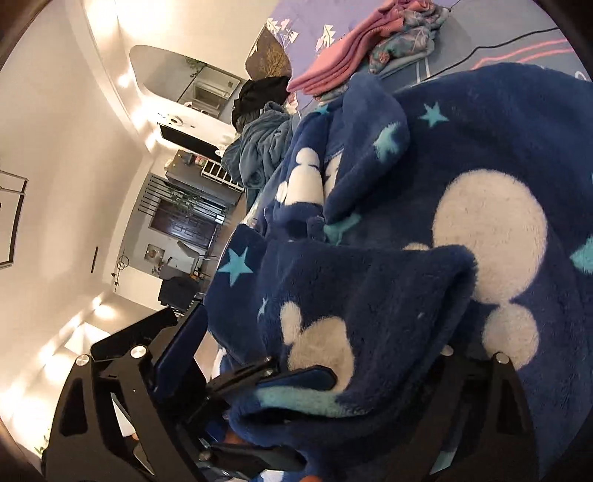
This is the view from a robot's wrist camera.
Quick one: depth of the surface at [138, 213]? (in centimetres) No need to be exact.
458 centimetres, roughly.
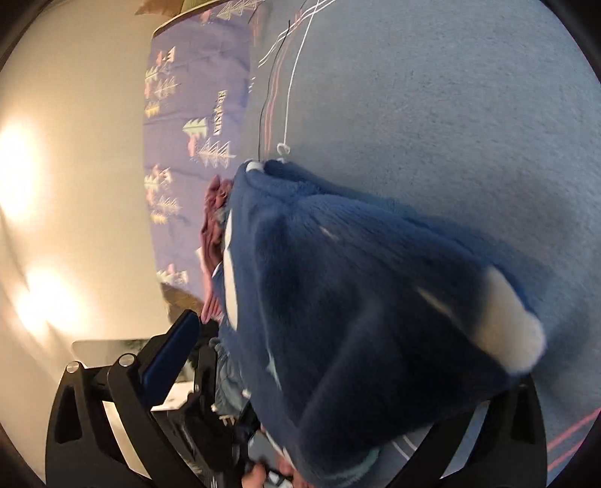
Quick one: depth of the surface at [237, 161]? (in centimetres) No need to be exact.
68 centimetres, roughly.
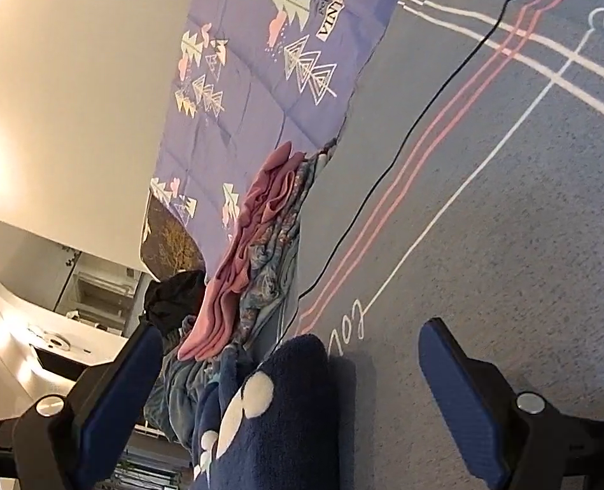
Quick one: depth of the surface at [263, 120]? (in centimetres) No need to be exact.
88 centimetres, roughly.
